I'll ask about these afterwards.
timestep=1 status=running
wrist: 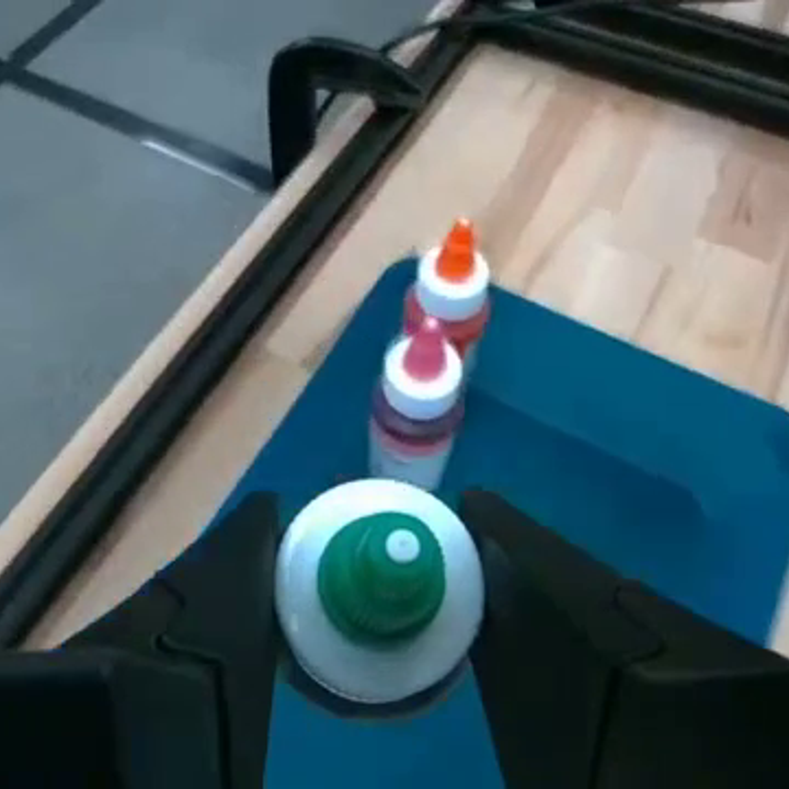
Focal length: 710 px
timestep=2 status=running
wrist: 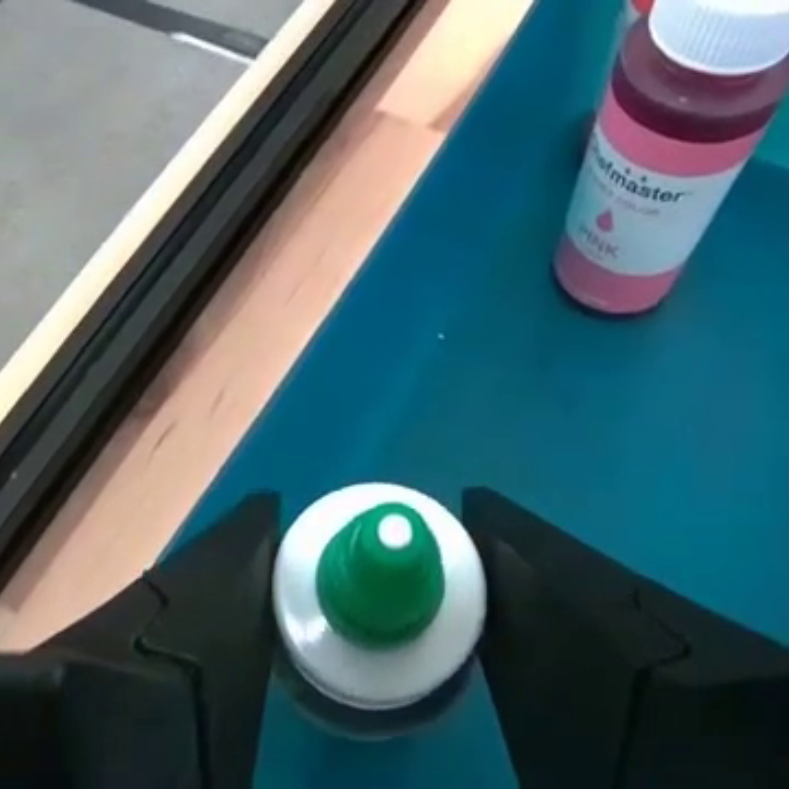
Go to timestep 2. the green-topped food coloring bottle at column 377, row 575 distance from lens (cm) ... 7.9
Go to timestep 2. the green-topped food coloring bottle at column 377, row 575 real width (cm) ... 2.6
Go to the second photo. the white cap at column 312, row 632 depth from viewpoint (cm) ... 8.6
